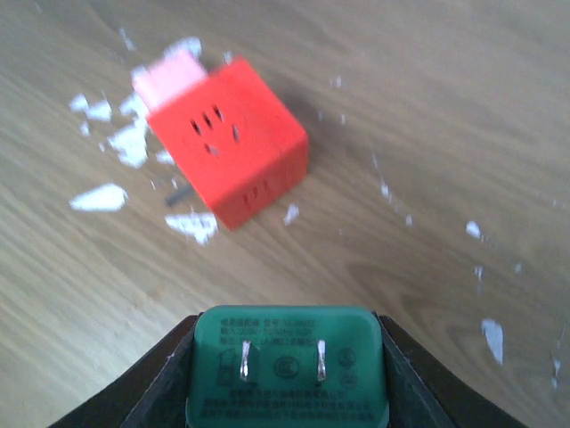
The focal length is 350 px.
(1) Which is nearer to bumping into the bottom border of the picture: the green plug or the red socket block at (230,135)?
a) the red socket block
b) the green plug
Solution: b
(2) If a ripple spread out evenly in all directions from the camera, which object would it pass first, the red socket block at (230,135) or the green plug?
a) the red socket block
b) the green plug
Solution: b
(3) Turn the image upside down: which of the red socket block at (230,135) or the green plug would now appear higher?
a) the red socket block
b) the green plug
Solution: b
